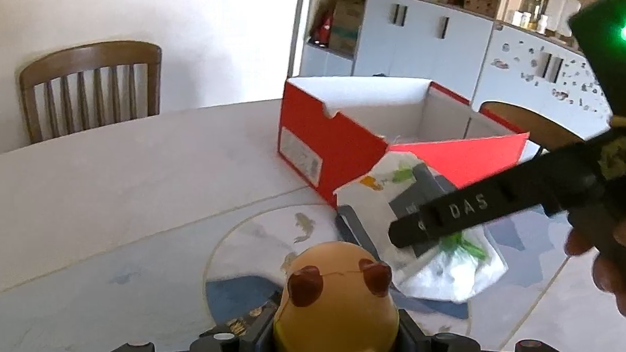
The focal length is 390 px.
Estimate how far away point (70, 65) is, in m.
0.845
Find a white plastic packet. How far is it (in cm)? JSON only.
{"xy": [446, 278], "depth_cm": 22.6}
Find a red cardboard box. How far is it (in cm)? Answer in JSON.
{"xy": [337, 128], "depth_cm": 40.0}
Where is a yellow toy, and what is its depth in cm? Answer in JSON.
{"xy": [337, 318], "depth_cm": 10.7}
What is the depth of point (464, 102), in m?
0.558
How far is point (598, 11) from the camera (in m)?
0.111
